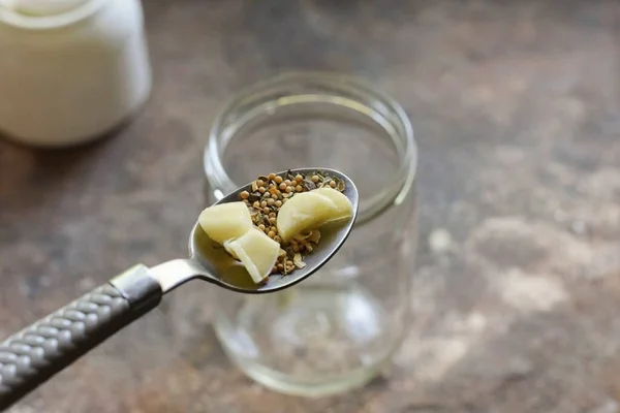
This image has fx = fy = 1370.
If I'm looking through this camera, how far away is the spot at <243, 9>? Reply in plain English.
From the viewpoint of this photo, the spot at <243, 9> is 595 millimeters away.
The jar mouth seen at <319, 95> and the peeled garlic clove seen at <312, 212>: which of them is farther from the lens? Reply in plain English.
Of the jar mouth seen at <319, 95> and the peeled garlic clove seen at <312, 212>, the more remote from the camera is the jar mouth.
Which is more close to camera, the glass jar seen at <363, 268> or the stainless steel spoon neck seen at <177, 273>? Reply in plain English.
Between the stainless steel spoon neck seen at <177, 273> and the glass jar seen at <363, 268>, the nearer to the camera turns out to be the stainless steel spoon neck.
How much extra depth does the spot at <329, 18> have over the spot at <59, 291>? Reply in plain English.
Along the depth axis, the spot at <329, 18> lies beyond the spot at <59, 291> by 93 millimeters.
Compute the depth of the spoon bowl seen at <234, 271> in camera coordinates. Reply in plain English.
Measured from the camera, the spoon bowl seen at <234, 271> is 407 millimeters away.
the spot at <494, 213> further than 1000 millimeters from cam
Yes or no?
No
What distance separates the jar mouth seen at <319, 95> from the spoon bowl seen at <234, 271>? Reply in plain English.
The direct distance between the jar mouth seen at <319, 95> and the spoon bowl seen at <234, 271> works out to 118 millimeters.
